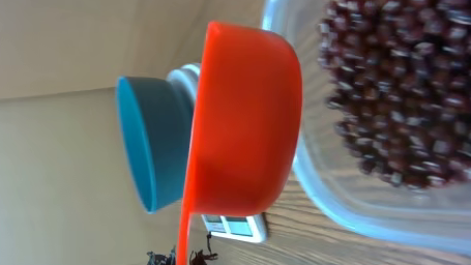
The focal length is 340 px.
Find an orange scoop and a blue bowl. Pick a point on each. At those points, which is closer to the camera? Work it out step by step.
Orange scoop: pixel (247, 109), depth ≈ 9.2 cm
Blue bowl: pixel (155, 107), depth ≈ 34.1 cm
Compare the depths: 9.2 < 34.1
Closer: orange scoop
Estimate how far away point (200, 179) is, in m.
0.094
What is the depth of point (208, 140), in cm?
9.2
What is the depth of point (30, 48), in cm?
73.2
